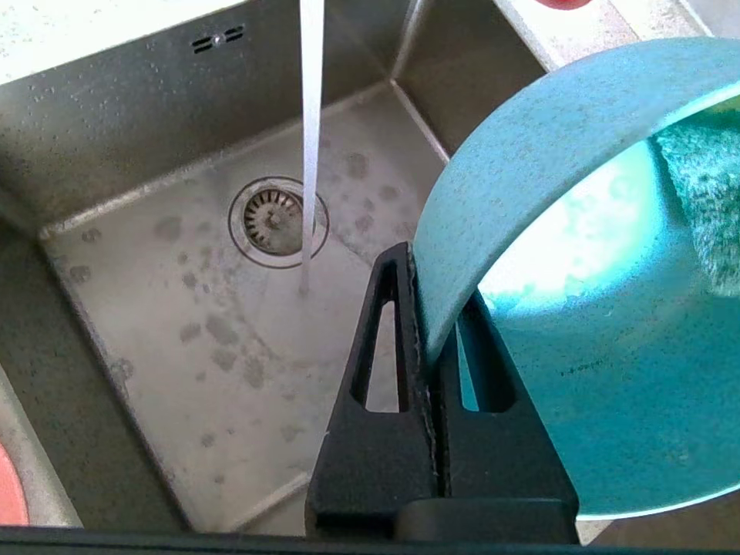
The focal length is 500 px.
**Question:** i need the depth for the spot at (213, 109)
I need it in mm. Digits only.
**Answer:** 535

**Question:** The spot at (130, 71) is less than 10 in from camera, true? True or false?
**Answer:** false

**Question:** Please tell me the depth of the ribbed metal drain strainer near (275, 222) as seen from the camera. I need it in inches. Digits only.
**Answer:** 23.6

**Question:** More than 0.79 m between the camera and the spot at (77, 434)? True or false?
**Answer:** false

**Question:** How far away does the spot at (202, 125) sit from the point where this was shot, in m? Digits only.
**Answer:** 0.546

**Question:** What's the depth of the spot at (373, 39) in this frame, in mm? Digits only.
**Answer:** 592

